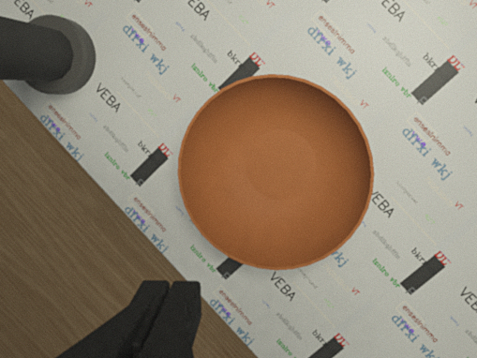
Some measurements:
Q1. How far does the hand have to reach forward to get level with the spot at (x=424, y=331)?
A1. Still 27.9 centimeters.

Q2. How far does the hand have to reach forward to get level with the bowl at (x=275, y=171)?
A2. Still 32.4 centimeters.

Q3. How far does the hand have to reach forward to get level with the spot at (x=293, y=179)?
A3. Still 32.0 centimeters.

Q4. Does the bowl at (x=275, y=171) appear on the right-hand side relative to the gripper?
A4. yes

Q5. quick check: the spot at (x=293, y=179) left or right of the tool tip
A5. Right, judging by the image.

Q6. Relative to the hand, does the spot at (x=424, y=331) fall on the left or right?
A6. Right, as far as I can tell.

